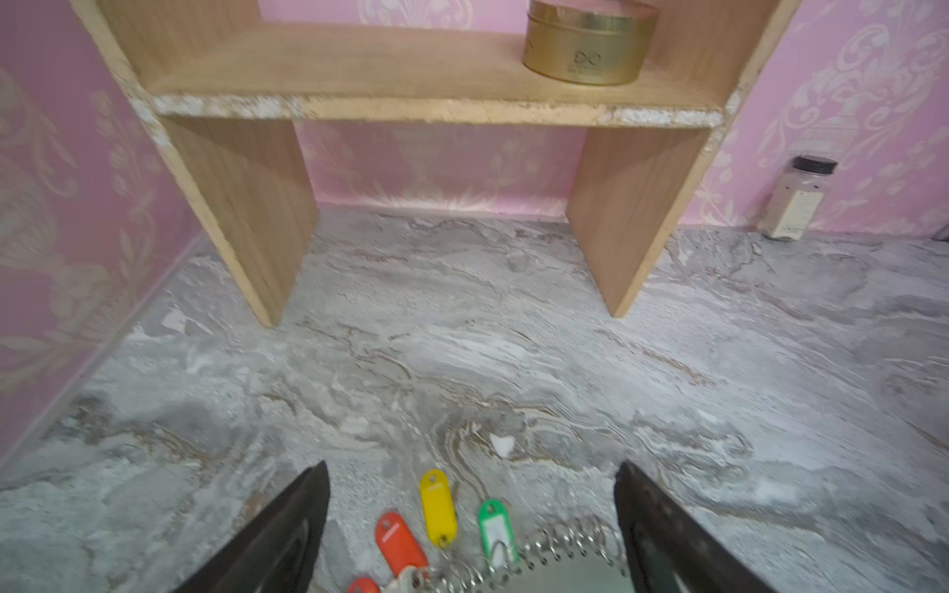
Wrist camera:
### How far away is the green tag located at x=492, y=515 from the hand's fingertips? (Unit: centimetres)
Something like 19.0 centimetres.

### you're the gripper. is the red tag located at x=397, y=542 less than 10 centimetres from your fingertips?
nope

